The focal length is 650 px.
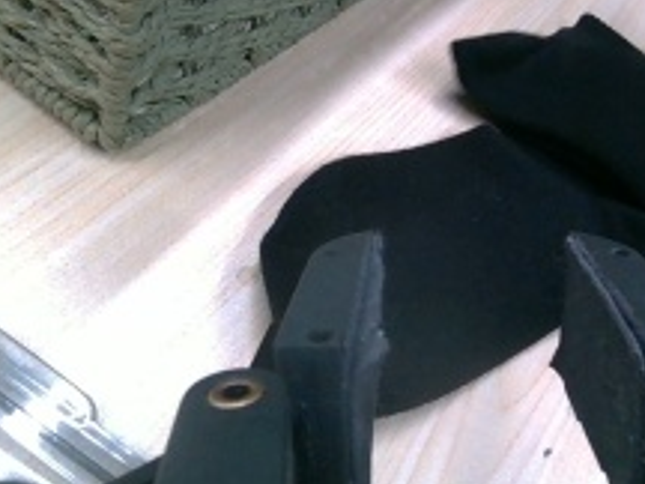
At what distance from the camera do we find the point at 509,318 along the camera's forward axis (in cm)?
19.8

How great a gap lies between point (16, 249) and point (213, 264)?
0.046m

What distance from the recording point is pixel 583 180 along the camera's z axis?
24.2 centimetres

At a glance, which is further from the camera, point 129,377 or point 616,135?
point 616,135

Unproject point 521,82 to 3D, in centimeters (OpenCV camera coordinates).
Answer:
(7.8, -6.3, 24.7)

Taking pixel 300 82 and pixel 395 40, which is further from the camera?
pixel 395 40

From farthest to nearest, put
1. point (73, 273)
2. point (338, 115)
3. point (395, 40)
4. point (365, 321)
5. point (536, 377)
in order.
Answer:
point (395, 40), point (338, 115), point (536, 377), point (73, 273), point (365, 321)

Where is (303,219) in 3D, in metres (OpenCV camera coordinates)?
(-0.005, -0.007, 0.190)

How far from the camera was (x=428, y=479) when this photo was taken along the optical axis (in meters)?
0.165

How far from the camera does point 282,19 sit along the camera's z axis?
215mm

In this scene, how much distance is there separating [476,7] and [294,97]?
0.124m

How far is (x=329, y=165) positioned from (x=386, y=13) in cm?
9.7

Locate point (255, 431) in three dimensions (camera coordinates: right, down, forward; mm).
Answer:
(-7, 19, 67)

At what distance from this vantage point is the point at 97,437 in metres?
0.146

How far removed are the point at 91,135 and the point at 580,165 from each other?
172 mm

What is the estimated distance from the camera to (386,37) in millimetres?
260

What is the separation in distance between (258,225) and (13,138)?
6.6cm

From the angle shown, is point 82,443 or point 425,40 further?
point 425,40

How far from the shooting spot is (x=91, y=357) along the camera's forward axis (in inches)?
6.16

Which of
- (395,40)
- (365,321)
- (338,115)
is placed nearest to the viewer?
(365,321)

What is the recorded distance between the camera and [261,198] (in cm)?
19.6

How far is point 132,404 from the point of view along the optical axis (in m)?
0.154

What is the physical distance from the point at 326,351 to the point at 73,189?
0.124m
